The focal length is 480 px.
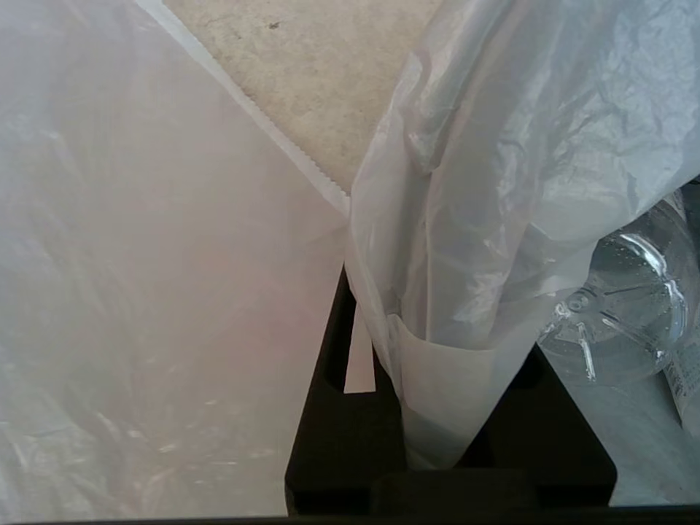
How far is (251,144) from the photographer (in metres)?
0.205

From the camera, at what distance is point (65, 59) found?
18.2 cm

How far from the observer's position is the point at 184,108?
0.189 m

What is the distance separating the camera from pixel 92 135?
17.5cm

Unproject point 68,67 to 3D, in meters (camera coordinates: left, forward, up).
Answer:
(0.103, 0.180, 0.071)

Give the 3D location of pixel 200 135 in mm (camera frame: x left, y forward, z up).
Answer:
(60, 195, 51)

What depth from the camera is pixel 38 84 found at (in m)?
0.176

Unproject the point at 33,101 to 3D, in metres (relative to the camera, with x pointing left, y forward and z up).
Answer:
(0.111, 0.173, 0.056)

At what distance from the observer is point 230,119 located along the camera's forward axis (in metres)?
0.198

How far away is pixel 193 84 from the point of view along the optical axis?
0.190 m

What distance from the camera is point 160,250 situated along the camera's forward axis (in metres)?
0.191

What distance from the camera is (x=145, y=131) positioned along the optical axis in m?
0.185
